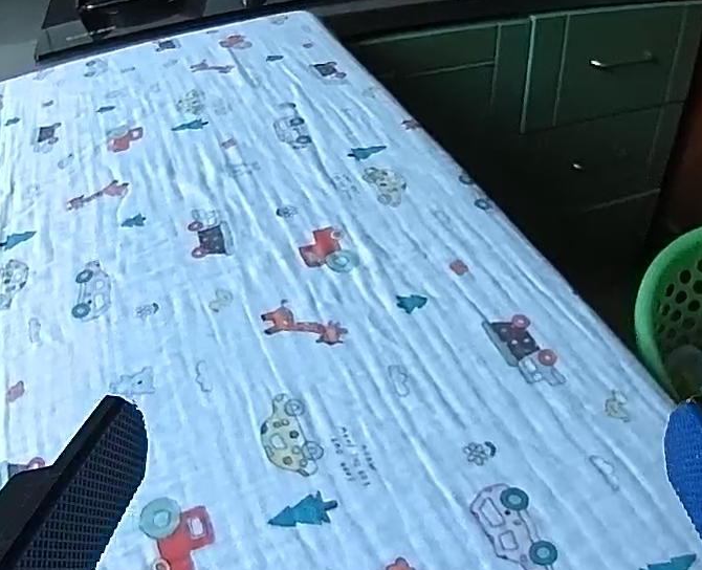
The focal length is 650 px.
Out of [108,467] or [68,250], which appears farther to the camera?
[68,250]

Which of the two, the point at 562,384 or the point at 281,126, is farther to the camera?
the point at 281,126

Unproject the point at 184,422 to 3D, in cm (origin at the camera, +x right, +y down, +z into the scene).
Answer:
(-8.7, 7.3, 32.8)

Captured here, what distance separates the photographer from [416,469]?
0.30 meters

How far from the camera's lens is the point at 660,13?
924 mm

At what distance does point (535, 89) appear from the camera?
0.95 m

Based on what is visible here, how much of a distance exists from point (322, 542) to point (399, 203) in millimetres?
253

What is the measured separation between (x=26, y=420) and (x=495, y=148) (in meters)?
0.85

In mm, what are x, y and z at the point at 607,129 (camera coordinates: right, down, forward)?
(454, -273, 1063)

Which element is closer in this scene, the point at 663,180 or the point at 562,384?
the point at 562,384

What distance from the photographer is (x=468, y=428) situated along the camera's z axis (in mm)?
319

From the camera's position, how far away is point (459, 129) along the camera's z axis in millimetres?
956

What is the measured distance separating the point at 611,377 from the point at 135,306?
28.4 cm

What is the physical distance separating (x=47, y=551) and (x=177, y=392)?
0.27 meters

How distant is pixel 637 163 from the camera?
115.4 centimetres

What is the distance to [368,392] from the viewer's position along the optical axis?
0.34 meters

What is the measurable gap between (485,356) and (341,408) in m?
0.09

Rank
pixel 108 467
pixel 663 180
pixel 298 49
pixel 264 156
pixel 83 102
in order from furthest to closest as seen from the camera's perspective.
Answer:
pixel 663 180 → pixel 298 49 → pixel 83 102 → pixel 264 156 → pixel 108 467

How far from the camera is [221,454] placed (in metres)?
0.31

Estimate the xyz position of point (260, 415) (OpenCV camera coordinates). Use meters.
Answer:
(-0.047, 0.068, 0.330)

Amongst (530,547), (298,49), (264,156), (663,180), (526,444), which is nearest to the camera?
(530,547)

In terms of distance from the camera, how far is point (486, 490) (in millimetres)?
292

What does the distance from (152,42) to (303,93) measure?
24.8cm
